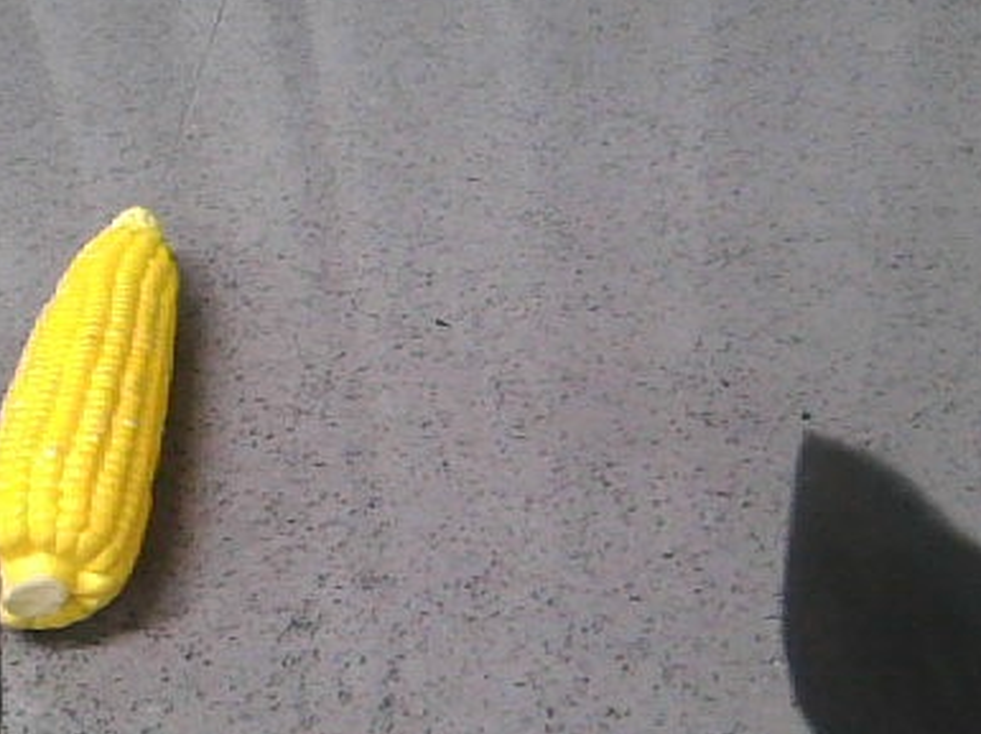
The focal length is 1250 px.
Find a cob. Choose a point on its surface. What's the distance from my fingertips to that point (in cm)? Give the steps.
Where the fingertips would meet: pixel (406, 582), depth: about 11.7 cm
Cob: pixel (62, 490), depth: about 33.7 cm
Forward = object depth - fingertip depth = 33.7 - 11.7 = 22.0 cm
Right of the fingertips: about -8.6 cm
Down from the fingertips: about 3.6 cm
Total distance = sqrt(forward^2 + right^2 + down^2) = sqrt(22.0^2 + (-8.6)^2 + 3.6^2) = 23.9 cm
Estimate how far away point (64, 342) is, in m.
0.388
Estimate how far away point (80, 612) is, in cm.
34.3
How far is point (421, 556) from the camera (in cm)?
36.0
